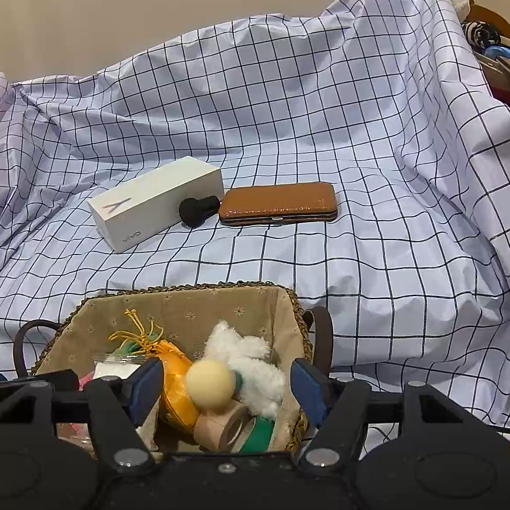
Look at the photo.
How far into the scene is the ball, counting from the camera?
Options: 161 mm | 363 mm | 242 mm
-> 242 mm
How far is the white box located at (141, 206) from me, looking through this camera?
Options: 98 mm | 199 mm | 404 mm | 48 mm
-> 404 mm
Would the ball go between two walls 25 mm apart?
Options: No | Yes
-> No
